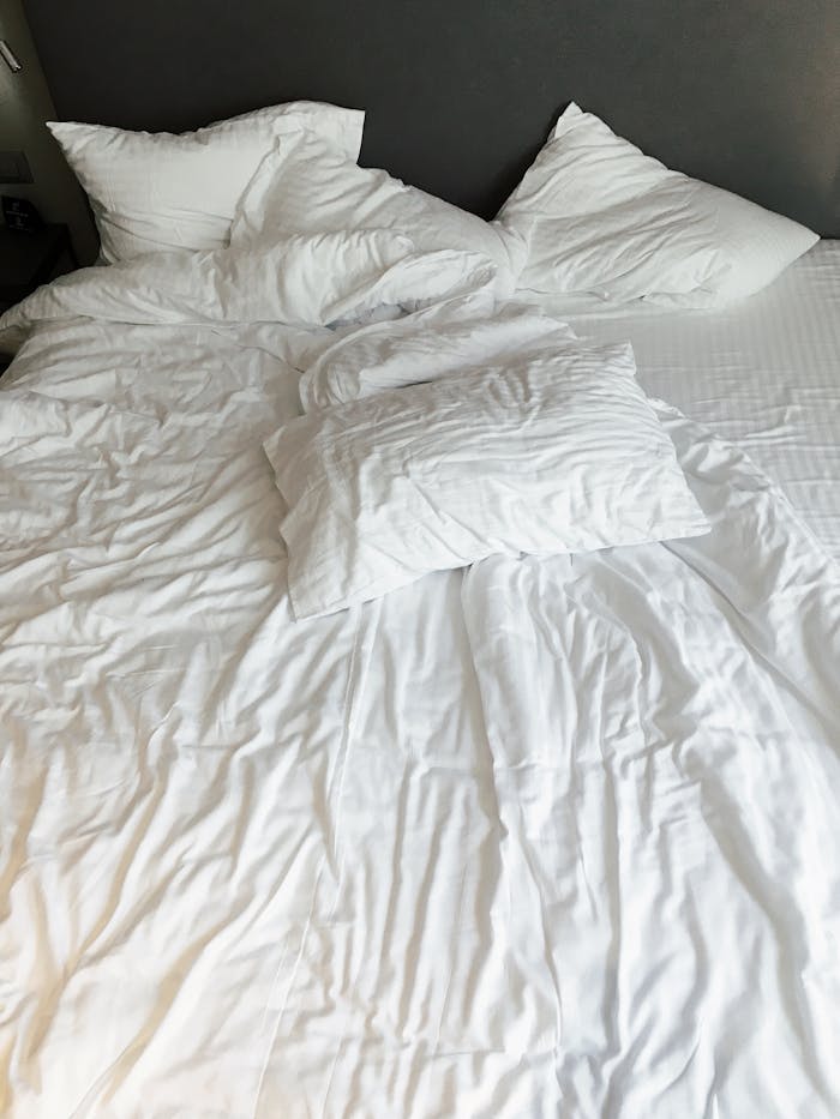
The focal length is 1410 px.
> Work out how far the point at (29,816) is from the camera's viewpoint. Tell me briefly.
Relative to the camera, the point at (29,816) sits at a depth of 209.9 cm.
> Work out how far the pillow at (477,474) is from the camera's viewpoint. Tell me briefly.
Relative to the camera, the pillow at (477,474) sits at a depth of 232.7 cm.
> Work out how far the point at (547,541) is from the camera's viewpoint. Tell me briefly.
Relative to the camera, the point at (547,541) sits at a depth of 233.8 cm.
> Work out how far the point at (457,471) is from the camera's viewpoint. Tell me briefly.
Relative to the camera, the point at (457,471) sits at a depth of 232.9 cm.
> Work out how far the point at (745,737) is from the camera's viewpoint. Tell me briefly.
Relative to the camera, the point at (745,737) sits at a depth of 208.1 cm.
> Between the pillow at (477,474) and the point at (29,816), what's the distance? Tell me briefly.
The estimated distance from the point at (29,816) to the pillow at (477,474) is 88.4 cm.
